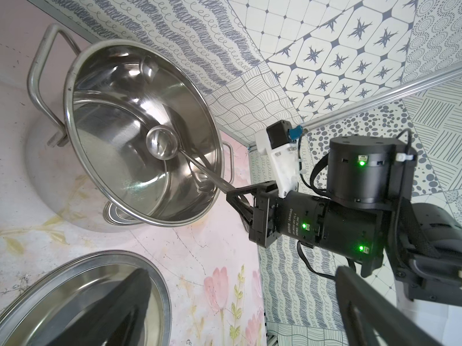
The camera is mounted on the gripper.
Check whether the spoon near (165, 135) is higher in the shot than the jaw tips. Yes.
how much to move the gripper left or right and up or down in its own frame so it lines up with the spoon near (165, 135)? In the gripper frame, pointing the fingers straight at the spoon near (165, 135) calls for a shift of 178 millimetres to the left and 52 millimetres down.
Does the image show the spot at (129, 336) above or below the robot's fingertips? The spot at (129, 336) appears below the robot's fingertips in the image.
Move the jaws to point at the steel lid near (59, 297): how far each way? In the plane perpendicular to the gripper's axis, the tool must move to align with the steel lid near (59, 297) by 253 millimetres to the left and 184 millimetres down.
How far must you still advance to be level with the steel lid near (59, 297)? Depth-wise, along the approach, the steel lid near (59, 297) lies in front of the fingers by 103 millimetres.
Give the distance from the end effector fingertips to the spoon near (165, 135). The gap from the gripper tips to the spoon near (165, 135) is around 420 millimetres.
